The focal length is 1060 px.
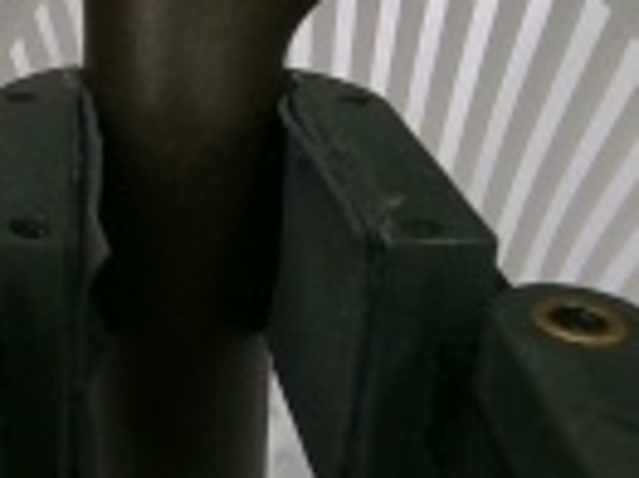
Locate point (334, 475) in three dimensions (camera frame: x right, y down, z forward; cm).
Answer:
(0.1, 1.9, 8.9)

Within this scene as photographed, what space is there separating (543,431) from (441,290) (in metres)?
0.015

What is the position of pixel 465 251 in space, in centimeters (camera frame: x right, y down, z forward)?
(1.0, 0.1, 8.1)

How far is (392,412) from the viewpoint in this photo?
8.5cm

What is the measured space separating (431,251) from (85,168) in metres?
0.030

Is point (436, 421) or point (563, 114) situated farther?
point (563, 114)

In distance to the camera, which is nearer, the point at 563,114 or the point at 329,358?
the point at 329,358

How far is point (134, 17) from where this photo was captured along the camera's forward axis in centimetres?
9.3

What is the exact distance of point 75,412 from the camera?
82 mm

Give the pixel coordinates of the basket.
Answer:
(592, 95)

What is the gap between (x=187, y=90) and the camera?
9.4cm

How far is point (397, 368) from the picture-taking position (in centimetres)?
8.4

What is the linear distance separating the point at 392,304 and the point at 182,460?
0.110 ft

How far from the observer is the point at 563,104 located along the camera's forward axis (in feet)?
0.722

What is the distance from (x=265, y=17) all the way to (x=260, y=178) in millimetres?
15

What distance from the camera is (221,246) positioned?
99mm

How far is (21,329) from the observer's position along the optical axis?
0.252 feet
